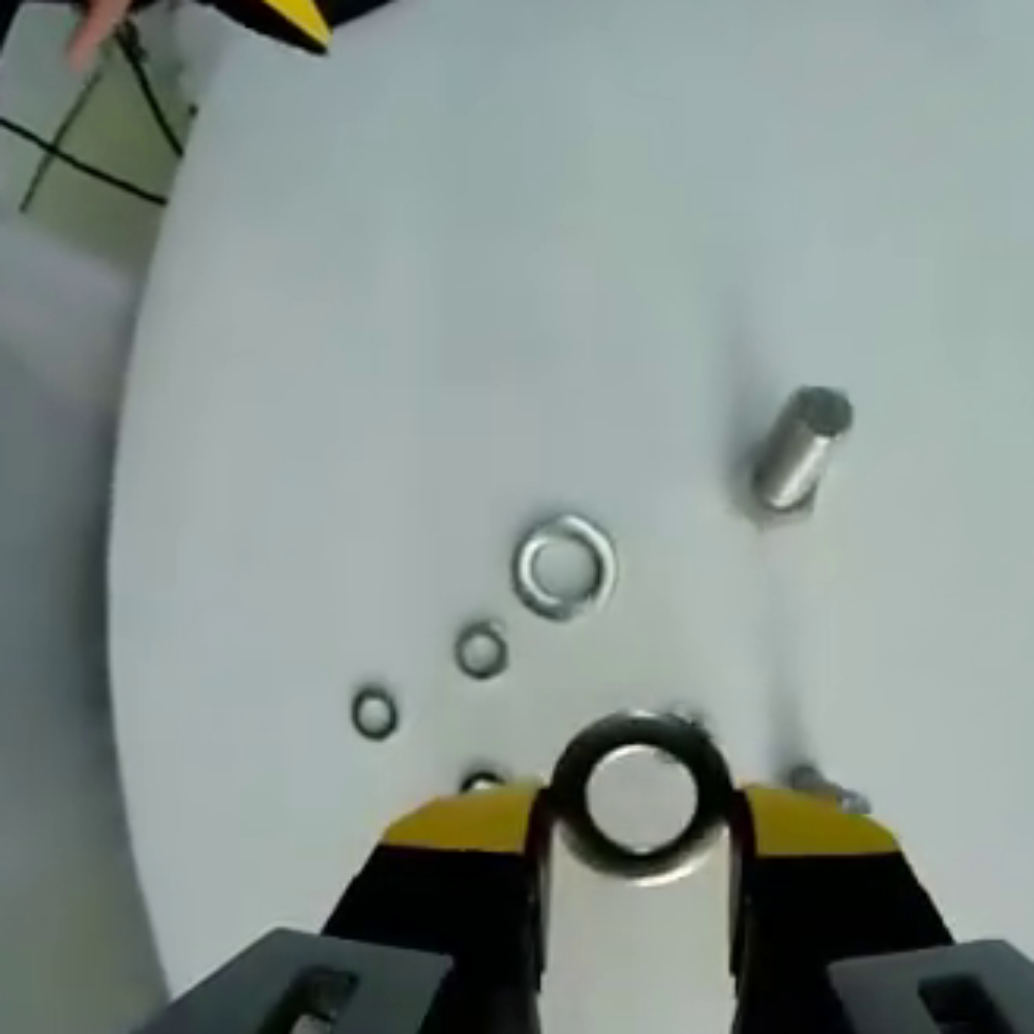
What's the range from the camera to the small washer located at 561,532? Measure in m. Digits only.
0.231
The small washer located at 561,532 — how wide is it in reality? Measure in m. Digits only.
0.037
